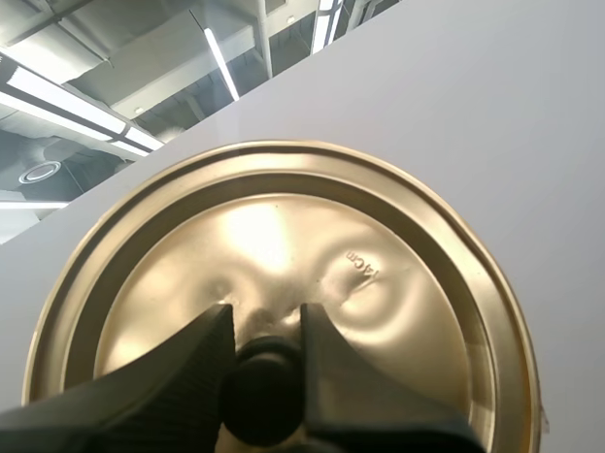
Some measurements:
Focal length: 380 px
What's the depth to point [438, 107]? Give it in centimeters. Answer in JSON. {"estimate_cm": 34.5}
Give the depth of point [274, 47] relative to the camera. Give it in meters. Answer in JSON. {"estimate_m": 2.681}
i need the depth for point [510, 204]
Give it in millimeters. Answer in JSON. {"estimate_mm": 312}
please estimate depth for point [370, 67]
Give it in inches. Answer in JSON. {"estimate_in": 14.4}
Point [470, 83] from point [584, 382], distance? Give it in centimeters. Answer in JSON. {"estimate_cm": 26.4}
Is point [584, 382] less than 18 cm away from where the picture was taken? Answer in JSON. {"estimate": false}
